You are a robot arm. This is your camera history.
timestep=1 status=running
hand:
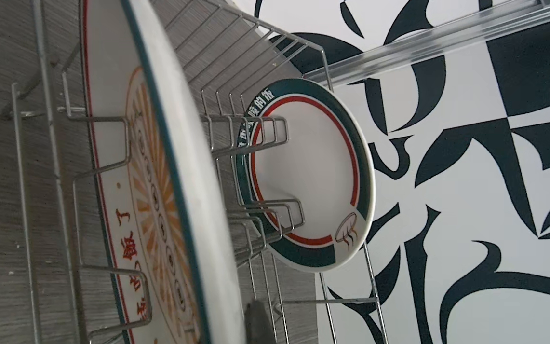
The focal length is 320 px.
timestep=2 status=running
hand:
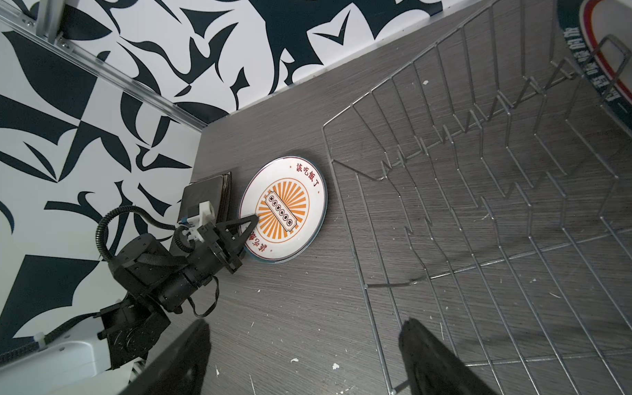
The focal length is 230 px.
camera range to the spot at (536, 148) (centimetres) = 27
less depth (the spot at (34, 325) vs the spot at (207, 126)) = spot at (34, 325)
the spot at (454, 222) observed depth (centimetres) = 29
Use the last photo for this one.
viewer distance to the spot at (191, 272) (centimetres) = 38
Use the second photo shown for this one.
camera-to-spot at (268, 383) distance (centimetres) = 39
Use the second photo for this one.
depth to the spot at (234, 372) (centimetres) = 43
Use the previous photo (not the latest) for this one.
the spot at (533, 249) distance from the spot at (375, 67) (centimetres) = 35
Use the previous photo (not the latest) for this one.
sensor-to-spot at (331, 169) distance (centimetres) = 31
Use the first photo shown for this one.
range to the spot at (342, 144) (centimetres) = 30
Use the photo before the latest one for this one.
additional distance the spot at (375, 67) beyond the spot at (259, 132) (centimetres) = 26
